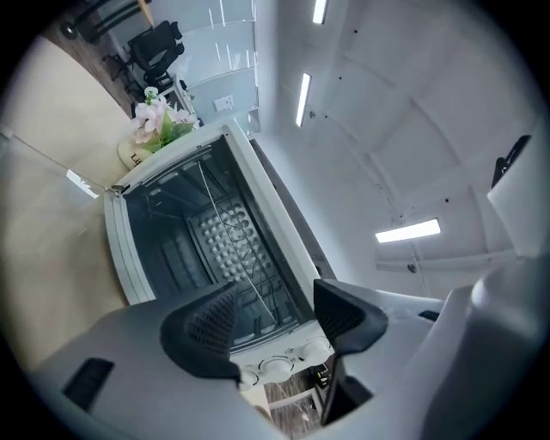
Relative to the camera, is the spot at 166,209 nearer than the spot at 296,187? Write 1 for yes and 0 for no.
1
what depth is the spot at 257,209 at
Approx. 0.18 metres
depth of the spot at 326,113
Approx. 2.63 metres
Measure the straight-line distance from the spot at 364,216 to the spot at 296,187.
Approx. 1.98 metres
